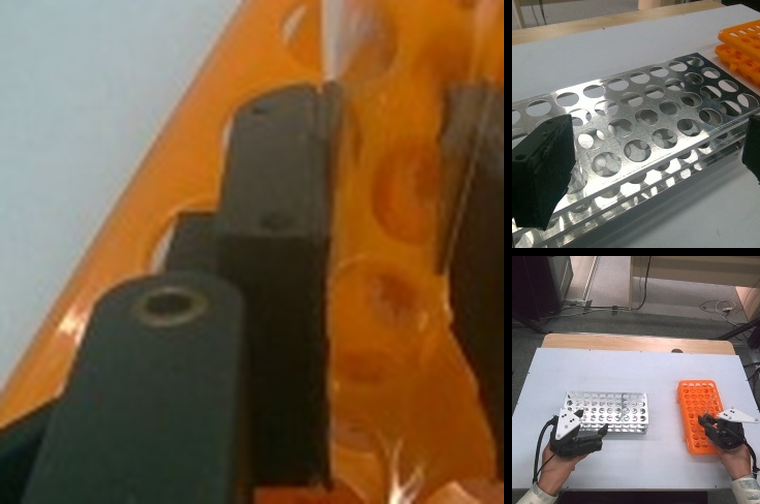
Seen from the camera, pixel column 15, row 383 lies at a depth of 105 millimetres.
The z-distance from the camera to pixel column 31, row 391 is 103 millimetres.
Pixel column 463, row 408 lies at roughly 99 millimetres from the camera.
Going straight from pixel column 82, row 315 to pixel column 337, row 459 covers 34 millimetres.
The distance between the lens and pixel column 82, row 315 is 109 millimetres.
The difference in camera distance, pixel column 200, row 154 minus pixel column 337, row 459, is 28 millimetres.
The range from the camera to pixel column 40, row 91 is 204 millimetres.
